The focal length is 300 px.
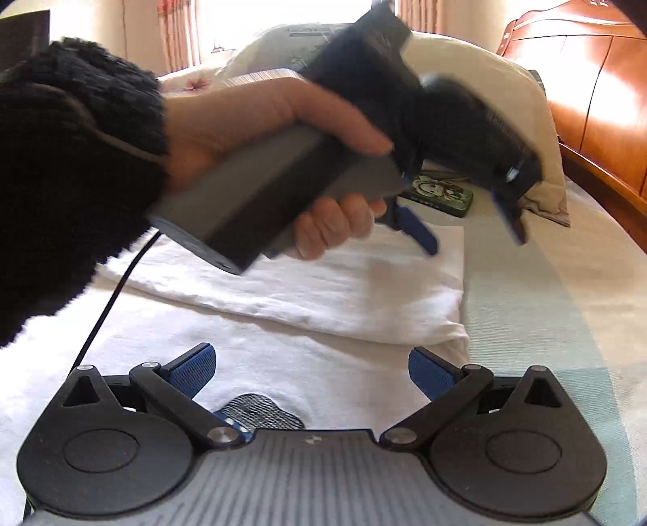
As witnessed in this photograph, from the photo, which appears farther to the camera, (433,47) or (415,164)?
(433,47)

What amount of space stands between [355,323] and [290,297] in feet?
0.17

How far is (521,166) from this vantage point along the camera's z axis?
13.4 centimetres

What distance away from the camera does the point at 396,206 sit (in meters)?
0.22

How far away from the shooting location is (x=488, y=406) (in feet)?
0.25

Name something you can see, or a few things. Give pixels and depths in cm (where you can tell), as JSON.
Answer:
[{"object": "fuzzy black sleeve", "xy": [68, 183]}, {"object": "white T-shirt", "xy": [323, 300], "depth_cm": 21.4}, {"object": "black cable", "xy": [106, 308]}, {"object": "phone", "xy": [440, 193], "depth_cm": 36.3}]

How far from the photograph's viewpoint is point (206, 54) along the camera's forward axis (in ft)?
6.31

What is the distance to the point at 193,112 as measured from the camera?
106mm

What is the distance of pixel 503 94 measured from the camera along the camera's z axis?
32.4 cm

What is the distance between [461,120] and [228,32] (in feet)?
9.23

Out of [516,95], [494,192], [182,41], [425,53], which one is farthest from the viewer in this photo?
[182,41]

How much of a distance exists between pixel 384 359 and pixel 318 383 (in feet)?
0.14

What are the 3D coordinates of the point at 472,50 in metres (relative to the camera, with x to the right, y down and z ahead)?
(0.275, -0.391, 0.351)

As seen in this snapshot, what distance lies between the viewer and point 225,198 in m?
0.11

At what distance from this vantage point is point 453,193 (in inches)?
14.36

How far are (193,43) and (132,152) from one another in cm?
265.1

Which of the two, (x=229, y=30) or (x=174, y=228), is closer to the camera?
(x=174, y=228)

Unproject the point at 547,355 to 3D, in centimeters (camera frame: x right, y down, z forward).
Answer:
(17.2, 5.6, 16.6)
